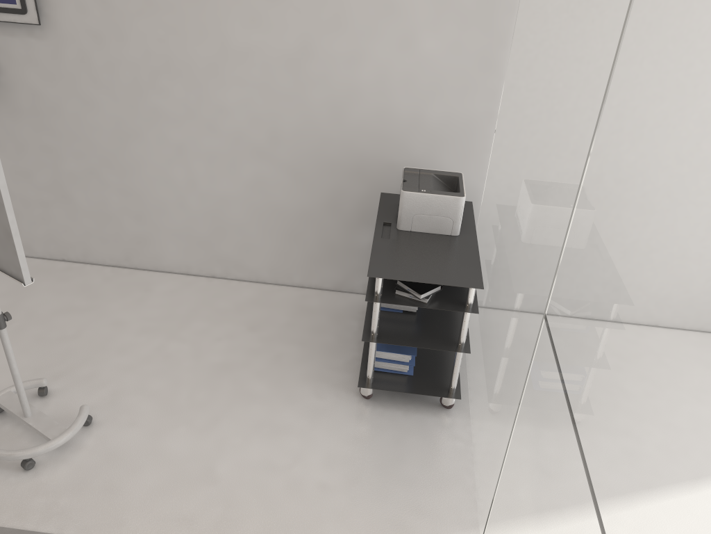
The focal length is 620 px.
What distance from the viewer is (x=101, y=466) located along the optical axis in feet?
9.79

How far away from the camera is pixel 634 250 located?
4.48 ft

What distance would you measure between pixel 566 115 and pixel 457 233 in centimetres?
137

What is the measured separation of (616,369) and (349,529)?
1788 millimetres

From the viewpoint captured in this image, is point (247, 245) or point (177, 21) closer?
point (177, 21)

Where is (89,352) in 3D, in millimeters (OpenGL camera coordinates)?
(-1587, -508, -3679)

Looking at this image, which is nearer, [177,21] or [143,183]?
[177,21]

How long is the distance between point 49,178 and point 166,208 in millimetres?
806

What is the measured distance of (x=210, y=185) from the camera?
160 inches

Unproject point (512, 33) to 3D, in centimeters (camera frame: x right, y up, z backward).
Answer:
(86, 128, -339)

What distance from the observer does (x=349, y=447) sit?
318cm

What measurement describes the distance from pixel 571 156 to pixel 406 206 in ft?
4.75

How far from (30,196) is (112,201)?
0.58 metres

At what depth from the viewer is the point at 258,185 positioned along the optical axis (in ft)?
13.2

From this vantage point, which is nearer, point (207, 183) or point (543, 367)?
point (543, 367)

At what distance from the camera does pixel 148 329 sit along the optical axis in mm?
3897

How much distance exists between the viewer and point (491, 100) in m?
3.59

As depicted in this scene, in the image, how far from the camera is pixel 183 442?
3.14m

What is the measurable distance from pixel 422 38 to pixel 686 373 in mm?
2795

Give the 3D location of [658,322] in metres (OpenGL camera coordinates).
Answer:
(0.59, -0.11, -1.21)

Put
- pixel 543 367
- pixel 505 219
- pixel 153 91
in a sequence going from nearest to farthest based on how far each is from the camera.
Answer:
pixel 543 367, pixel 505 219, pixel 153 91

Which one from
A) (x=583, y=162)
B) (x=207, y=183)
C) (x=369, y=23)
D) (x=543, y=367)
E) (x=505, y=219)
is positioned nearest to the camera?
(x=583, y=162)

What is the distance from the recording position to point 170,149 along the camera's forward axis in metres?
3.96
